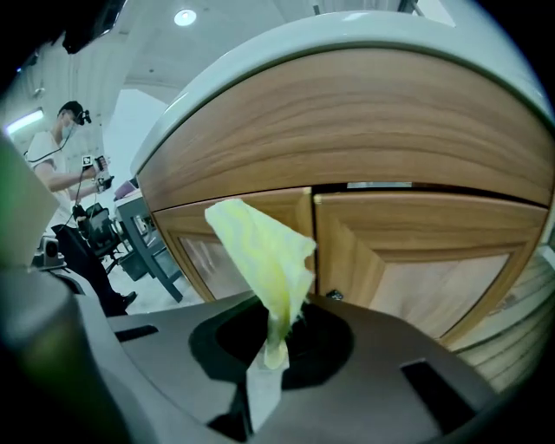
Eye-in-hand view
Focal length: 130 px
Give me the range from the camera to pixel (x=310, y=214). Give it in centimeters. about 8 centimeters
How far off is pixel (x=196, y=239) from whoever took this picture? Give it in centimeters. about 16 centimeters
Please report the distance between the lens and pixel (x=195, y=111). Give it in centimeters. about 7 centimeters
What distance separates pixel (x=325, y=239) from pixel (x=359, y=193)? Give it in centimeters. about 4 centimeters
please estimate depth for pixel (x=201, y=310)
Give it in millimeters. about 60 millimeters
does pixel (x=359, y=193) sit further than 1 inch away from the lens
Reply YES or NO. YES
